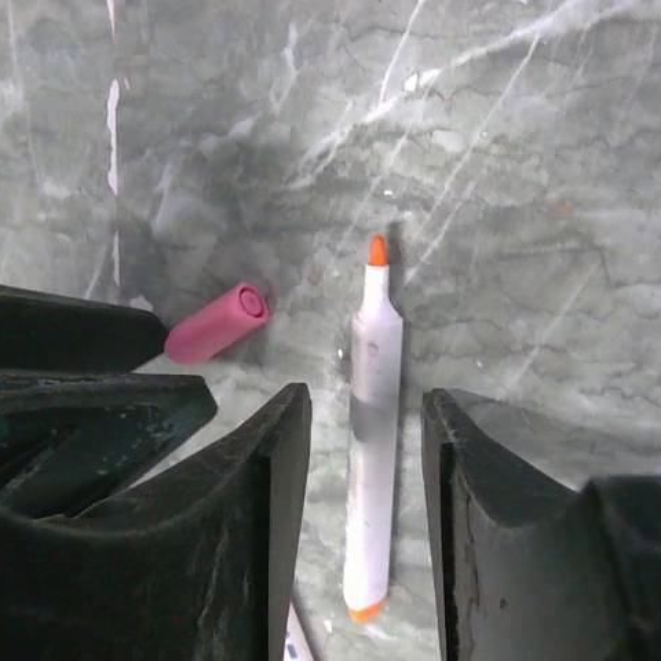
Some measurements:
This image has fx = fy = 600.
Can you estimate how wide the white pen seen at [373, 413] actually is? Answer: Roughly 0.5 in.
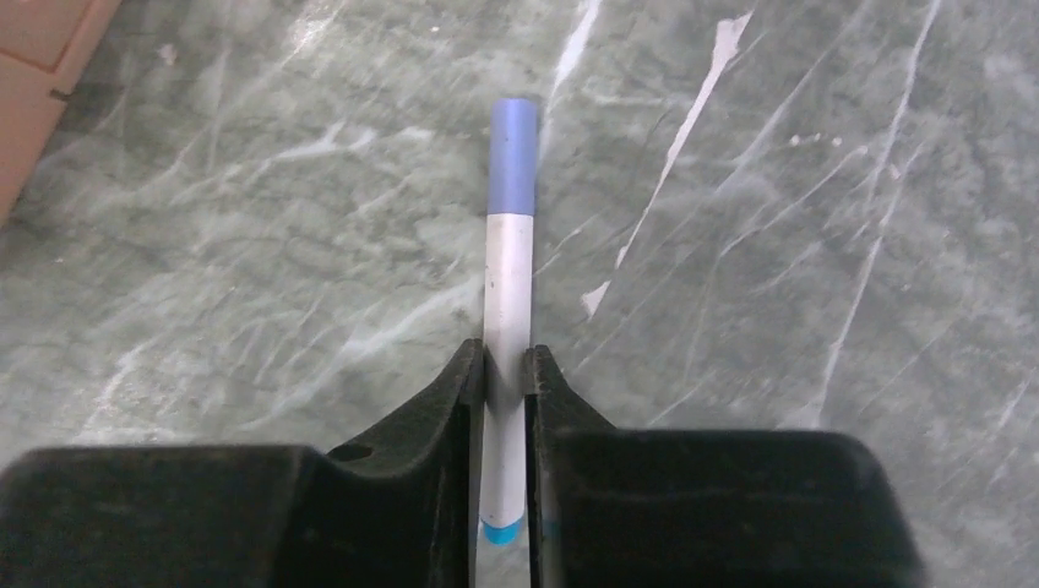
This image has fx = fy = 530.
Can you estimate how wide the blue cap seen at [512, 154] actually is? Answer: Roughly 0.5 in.
